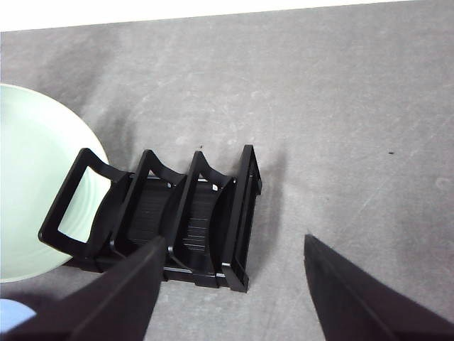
Identify whether the green plate at (35, 192) is left or right of the gripper in the image.
A) right
B) left
=> B) left
Tell me the distance from the viewpoint to the green plate at (35, 192).
A) 36.5 cm
B) 16.6 cm
=> A) 36.5 cm
